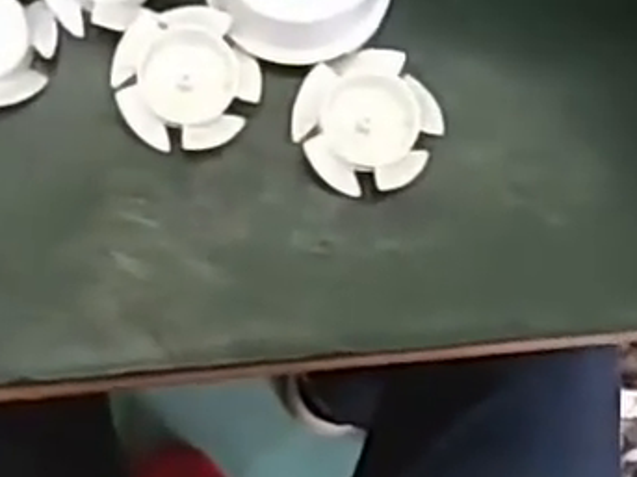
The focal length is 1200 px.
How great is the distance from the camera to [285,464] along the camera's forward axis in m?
1.051

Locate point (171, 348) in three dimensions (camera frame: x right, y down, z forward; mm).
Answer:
(-42, 31, 342)

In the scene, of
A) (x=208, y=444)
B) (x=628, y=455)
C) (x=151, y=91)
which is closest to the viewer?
(x=151, y=91)

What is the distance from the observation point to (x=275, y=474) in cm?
105.4

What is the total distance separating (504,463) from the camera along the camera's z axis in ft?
1.884

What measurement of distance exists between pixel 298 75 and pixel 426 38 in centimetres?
4.2

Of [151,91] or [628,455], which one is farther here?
[628,455]

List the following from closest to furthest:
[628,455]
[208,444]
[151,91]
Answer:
[151,91]
[628,455]
[208,444]

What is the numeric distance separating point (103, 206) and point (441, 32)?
11.4 centimetres

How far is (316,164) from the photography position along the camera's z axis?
34.4 cm

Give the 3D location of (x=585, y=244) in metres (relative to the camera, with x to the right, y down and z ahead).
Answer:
(0.081, 0.001, 0.371)

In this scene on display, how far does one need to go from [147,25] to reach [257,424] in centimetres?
75.1

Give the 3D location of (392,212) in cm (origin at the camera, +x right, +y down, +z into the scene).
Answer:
(2.2, -0.8, 35.5)

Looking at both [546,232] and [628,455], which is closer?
[546,232]

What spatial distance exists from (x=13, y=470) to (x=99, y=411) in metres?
0.056

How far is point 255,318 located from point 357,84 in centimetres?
7.3

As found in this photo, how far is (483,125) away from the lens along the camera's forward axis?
14.34 inches

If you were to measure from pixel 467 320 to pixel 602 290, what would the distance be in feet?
0.156

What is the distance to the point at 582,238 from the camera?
1.217ft

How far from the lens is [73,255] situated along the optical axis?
0.358 metres

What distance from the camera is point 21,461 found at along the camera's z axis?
511 millimetres

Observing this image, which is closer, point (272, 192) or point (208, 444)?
point (272, 192)

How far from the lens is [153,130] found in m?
0.341
